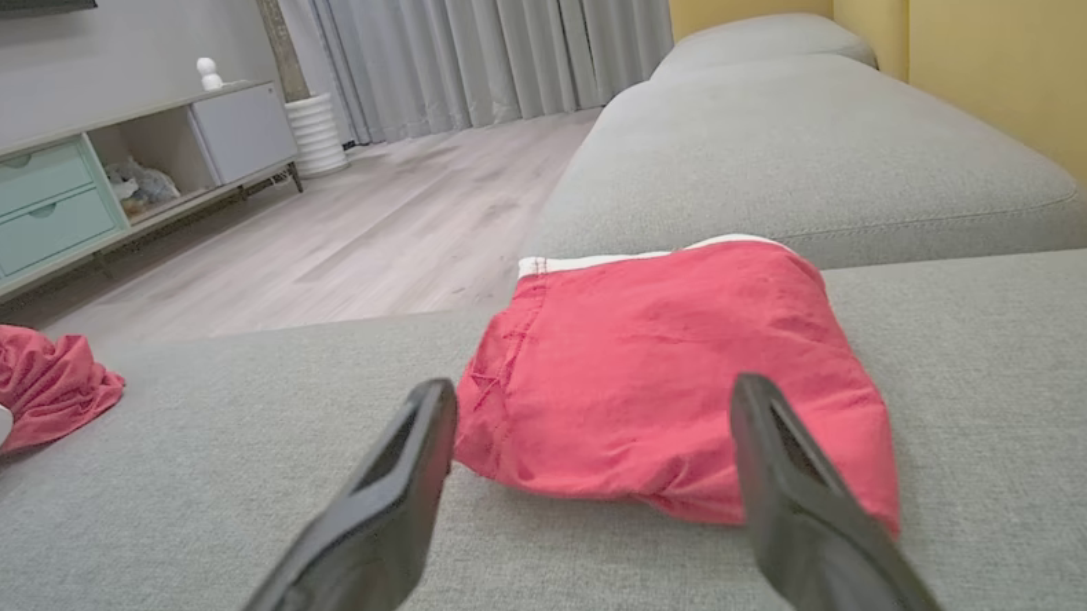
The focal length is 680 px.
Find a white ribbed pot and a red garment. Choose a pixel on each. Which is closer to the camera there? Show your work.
White ribbed pot: pixel (324, 160), depth ~ 331.7 cm
Red garment: pixel (617, 348), depth ~ 28.5 cm
Comparison: 28.5 < 331.7
Closer: red garment
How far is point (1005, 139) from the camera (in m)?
0.696
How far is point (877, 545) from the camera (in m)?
0.072
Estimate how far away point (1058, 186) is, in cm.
59.9
